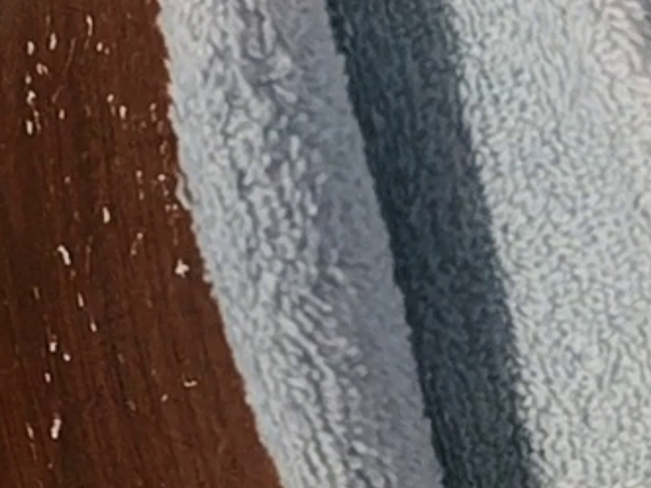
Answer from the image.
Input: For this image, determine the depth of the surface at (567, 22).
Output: 6.8 centimetres.
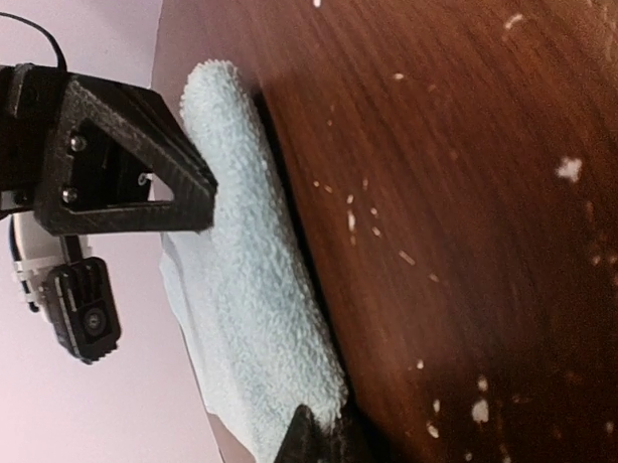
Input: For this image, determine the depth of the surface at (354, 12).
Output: 6.5 centimetres.
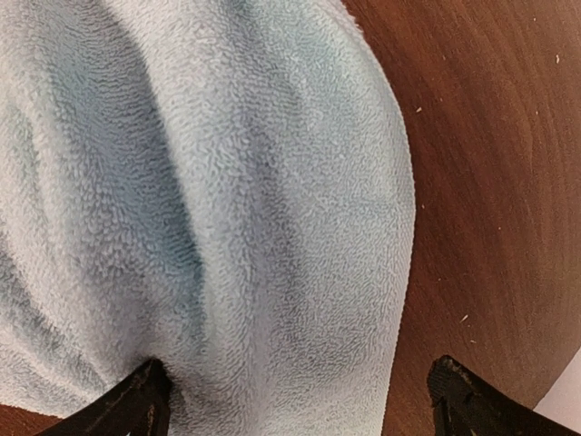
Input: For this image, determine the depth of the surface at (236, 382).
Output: 9.6 centimetres.
